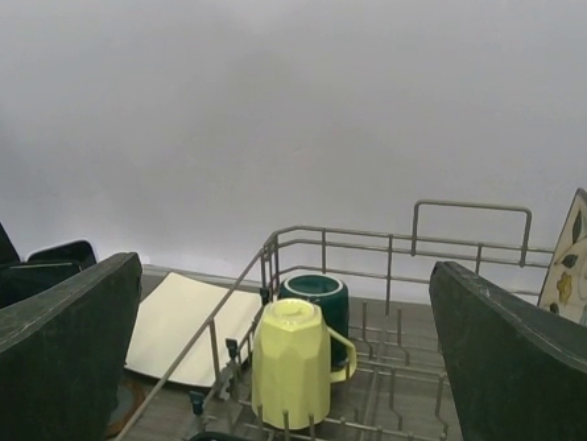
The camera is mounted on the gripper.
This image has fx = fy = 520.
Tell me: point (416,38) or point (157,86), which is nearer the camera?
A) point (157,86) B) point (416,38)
B
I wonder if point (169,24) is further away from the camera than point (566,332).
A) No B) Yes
B
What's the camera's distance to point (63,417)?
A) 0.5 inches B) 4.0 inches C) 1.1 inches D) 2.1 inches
B
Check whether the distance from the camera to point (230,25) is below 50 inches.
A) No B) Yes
B
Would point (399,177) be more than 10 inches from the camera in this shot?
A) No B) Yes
B
